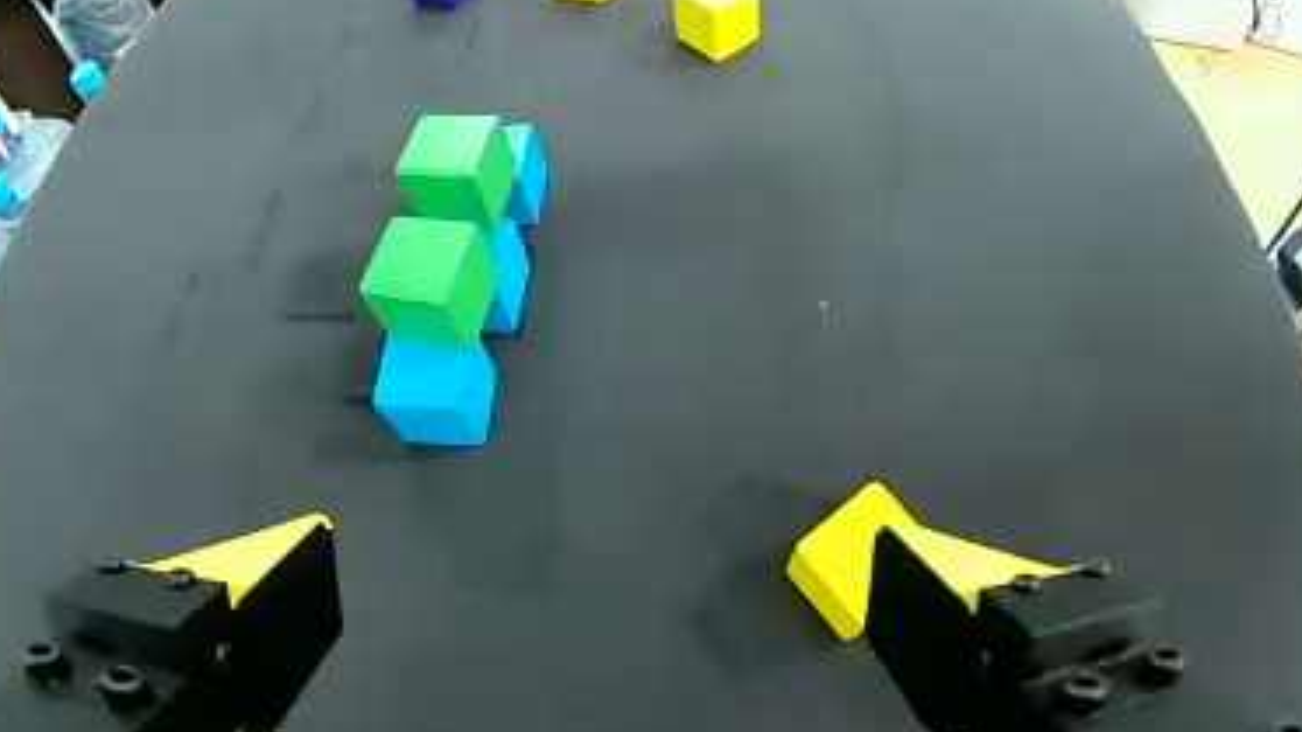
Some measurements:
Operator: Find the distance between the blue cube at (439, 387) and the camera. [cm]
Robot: 22.3 cm
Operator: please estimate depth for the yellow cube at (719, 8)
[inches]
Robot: 12.6 in
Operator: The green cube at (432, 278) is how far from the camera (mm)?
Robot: 213 mm
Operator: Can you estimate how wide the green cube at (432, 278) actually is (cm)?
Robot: 4.0 cm
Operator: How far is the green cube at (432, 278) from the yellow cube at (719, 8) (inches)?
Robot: 7.6 in
